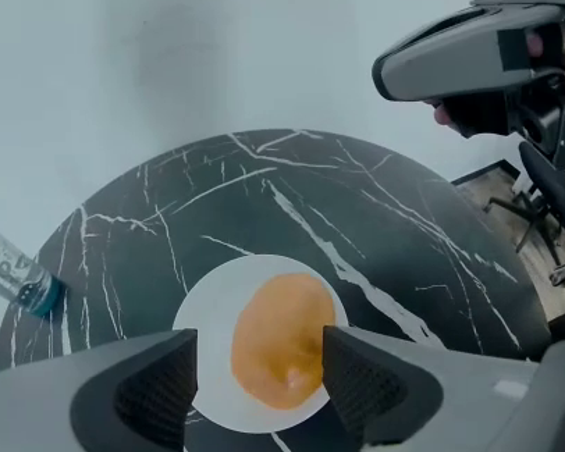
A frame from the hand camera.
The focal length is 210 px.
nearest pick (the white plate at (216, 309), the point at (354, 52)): The white plate at (216, 309)
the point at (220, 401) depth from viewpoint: 13.2 centimetres
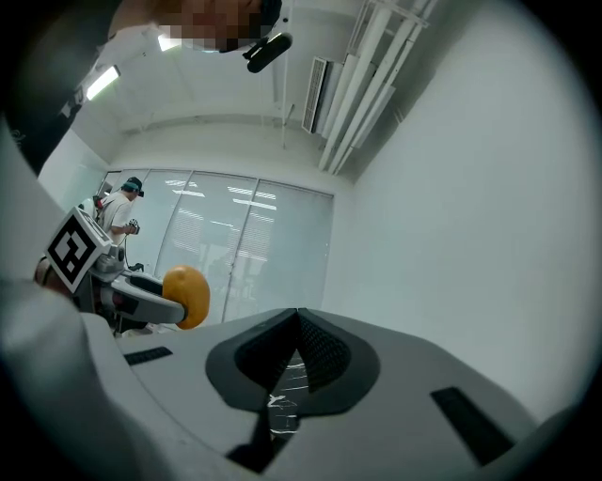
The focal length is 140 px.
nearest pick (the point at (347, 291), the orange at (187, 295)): The orange at (187, 295)
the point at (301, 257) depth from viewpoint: 171.9 centimetres
